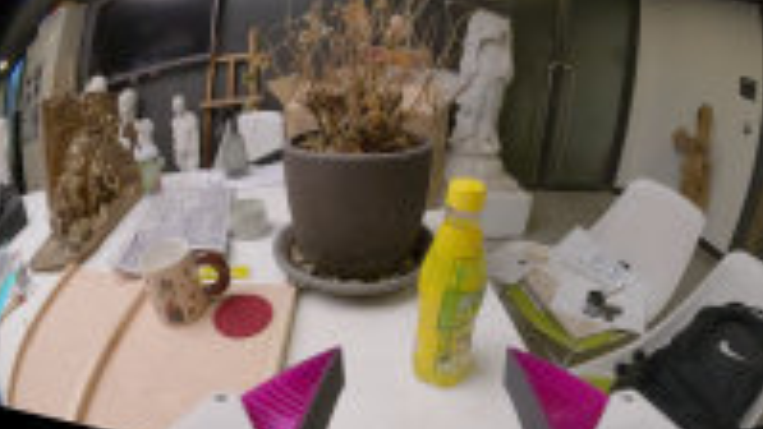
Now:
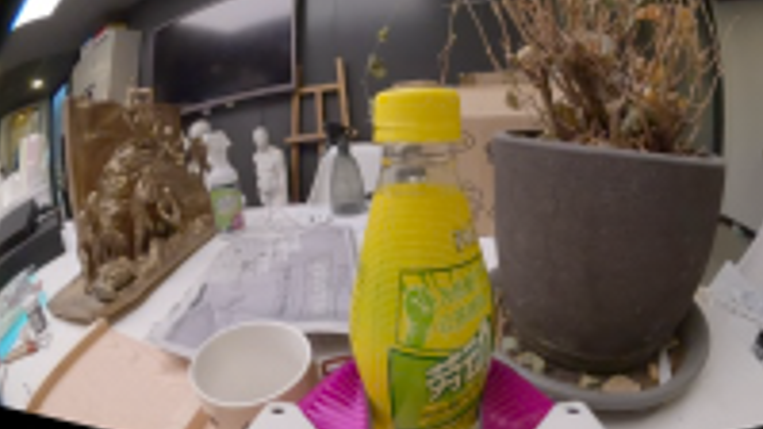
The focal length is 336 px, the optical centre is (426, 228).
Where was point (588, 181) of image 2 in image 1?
[305, 170]
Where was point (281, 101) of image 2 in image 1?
[199, 69]
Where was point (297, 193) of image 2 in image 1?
[207, 153]
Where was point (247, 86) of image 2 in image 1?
[170, 55]
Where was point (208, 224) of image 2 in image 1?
[137, 188]
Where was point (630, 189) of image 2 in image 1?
[322, 173]
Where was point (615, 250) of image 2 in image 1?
[321, 203]
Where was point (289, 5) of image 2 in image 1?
out of view
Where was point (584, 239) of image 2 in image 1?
[307, 197]
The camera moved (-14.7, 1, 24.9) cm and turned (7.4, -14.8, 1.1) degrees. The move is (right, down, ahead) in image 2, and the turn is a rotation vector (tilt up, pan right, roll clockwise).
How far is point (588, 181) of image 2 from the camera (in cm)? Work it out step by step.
In image 1: (305, 170)
Lens distortion: too large to triangulate
Depth by eye ≈ 19.0 cm
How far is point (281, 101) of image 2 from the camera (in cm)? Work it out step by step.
In image 1: (199, 69)
Lens distortion: too large to triangulate
Depth by eye ≈ 217.6 cm
